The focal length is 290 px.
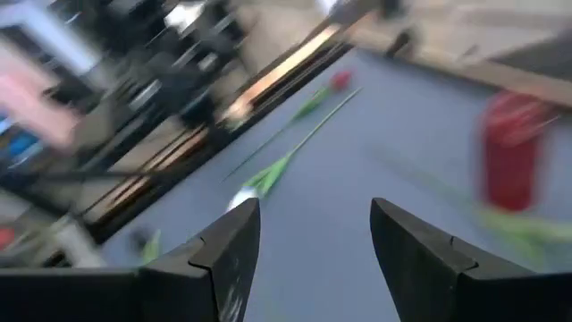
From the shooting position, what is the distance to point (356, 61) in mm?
636

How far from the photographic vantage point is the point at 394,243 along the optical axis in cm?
8.5

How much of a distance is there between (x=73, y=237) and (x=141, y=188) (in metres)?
0.173

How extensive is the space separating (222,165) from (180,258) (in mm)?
585

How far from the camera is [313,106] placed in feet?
1.983

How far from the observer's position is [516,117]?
23.1 centimetres

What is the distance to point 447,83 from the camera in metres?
0.464

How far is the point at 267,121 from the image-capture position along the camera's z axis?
0.659m

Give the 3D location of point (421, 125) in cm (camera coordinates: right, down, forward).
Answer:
(20.0, -5.6, 43.6)

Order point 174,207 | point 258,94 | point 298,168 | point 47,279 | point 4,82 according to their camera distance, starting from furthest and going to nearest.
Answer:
point 4,82, point 258,94, point 174,207, point 298,168, point 47,279

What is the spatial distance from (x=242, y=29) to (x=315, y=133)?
0.222 metres

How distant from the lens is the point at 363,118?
508 millimetres

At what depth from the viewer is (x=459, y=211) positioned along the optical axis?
0.329m

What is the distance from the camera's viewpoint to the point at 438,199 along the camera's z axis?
0.350 meters

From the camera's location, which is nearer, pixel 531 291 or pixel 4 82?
pixel 531 291

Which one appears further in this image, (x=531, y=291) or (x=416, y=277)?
(x=416, y=277)

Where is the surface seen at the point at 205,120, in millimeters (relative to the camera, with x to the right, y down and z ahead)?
(-186, -93, 635)

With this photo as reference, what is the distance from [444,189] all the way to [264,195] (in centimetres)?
27.9

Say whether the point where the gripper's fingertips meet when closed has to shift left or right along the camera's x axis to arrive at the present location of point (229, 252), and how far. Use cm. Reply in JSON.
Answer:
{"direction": "left", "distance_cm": 2.5}

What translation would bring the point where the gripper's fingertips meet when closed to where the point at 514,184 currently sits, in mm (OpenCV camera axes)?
(204, 3, 163)

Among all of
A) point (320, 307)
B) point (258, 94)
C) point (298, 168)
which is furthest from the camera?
point (258, 94)

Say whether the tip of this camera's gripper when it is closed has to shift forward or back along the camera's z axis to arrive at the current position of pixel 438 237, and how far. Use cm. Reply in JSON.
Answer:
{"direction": "back", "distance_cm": 3.7}

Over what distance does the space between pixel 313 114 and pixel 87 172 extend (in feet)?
1.581

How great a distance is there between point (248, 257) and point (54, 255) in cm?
83.4

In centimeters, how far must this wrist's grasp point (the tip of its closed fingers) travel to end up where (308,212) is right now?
33.1

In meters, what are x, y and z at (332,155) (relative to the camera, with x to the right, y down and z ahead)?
(0.072, -0.012, 0.488)

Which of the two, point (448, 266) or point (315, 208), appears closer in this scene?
point (448, 266)
